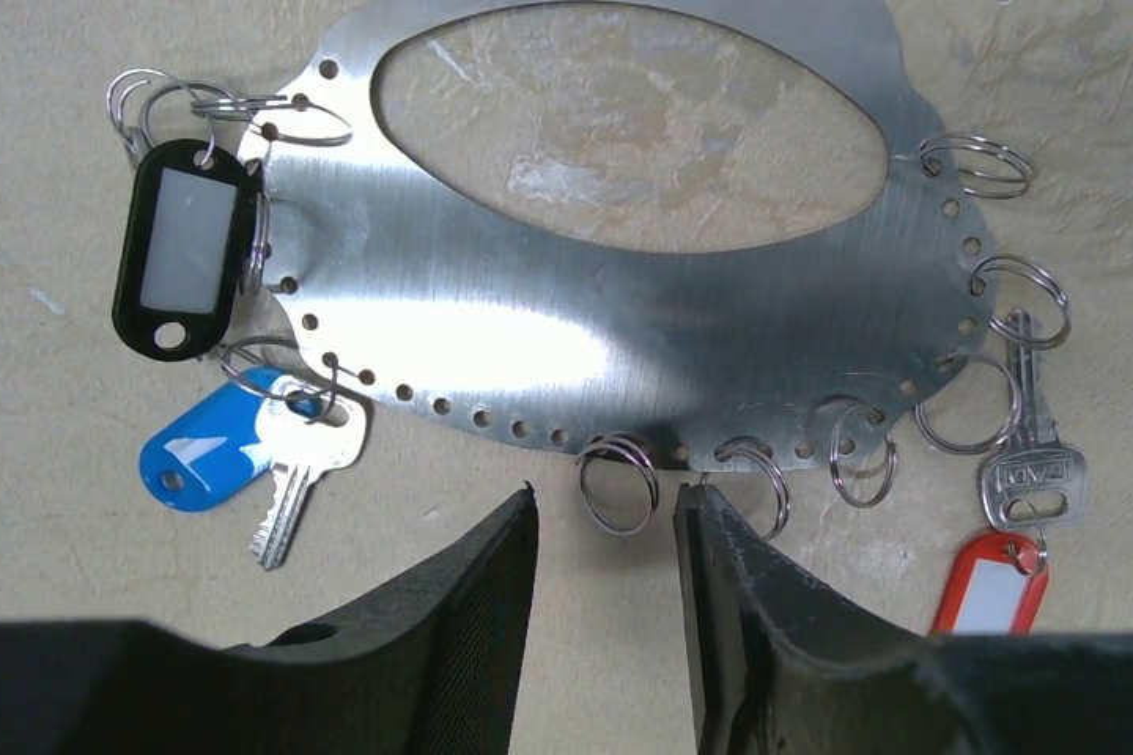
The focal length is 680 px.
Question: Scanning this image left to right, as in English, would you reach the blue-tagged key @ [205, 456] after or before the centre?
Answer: Before.

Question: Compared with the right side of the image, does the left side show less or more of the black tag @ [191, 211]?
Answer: More.

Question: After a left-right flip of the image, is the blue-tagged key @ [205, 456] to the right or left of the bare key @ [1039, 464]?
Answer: Right.

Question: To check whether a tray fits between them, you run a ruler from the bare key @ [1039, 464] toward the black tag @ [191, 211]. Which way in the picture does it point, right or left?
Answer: Left.

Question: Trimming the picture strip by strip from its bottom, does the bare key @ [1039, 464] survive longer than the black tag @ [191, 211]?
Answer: No.

